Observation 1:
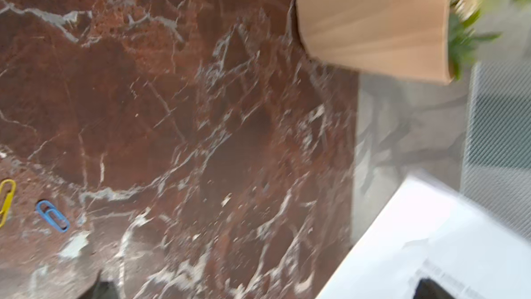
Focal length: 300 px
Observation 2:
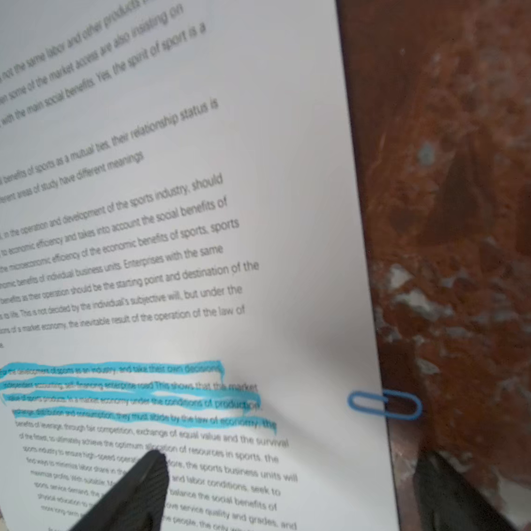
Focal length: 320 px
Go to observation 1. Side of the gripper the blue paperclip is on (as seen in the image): left
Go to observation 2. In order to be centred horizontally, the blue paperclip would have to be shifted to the left.
